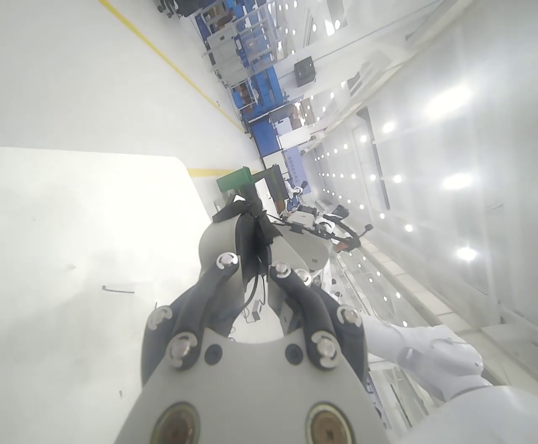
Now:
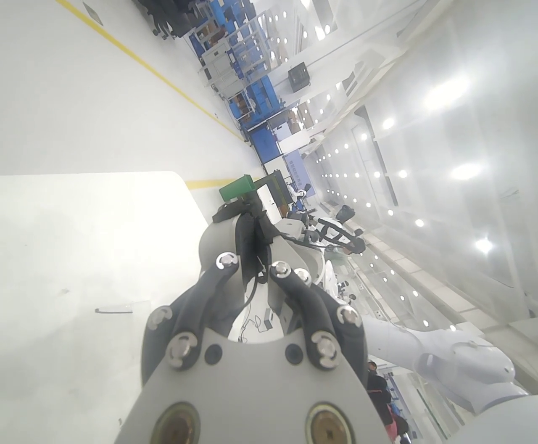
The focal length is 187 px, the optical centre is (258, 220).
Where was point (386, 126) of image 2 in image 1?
[386, 130]
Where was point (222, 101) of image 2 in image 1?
[224, 88]
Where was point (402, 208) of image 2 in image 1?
[394, 212]
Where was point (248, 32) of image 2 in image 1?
[257, 19]
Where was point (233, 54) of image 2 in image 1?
[240, 40]
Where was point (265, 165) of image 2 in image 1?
[263, 158]
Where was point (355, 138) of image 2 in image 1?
[354, 140]
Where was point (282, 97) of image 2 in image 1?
[286, 90]
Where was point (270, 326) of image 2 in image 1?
[257, 317]
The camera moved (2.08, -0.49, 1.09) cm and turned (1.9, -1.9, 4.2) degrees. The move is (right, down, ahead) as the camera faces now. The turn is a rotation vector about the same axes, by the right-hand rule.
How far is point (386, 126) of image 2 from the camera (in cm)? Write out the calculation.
In image 1: (386, 130)
Lens distortion: small
Corrected for the turn = (386, 130) rotated by (-1.9, 1.9, -4.2) degrees = (386, 126)
Disparity in x = 386 - 386 = 0 px, too small to triangulate
Depth by eye ~ 499.9 cm
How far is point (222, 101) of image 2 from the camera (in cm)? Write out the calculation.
In image 1: (224, 88)
Lens distortion: small
Corrected for the turn = (224, 88) rotated by (-1.9, 1.9, -4.2) degrees = (222, 100)
Disparity in y = 100 - 101 = -1 px, too small to triangulate
Depth by eye ~ 528.0 cm
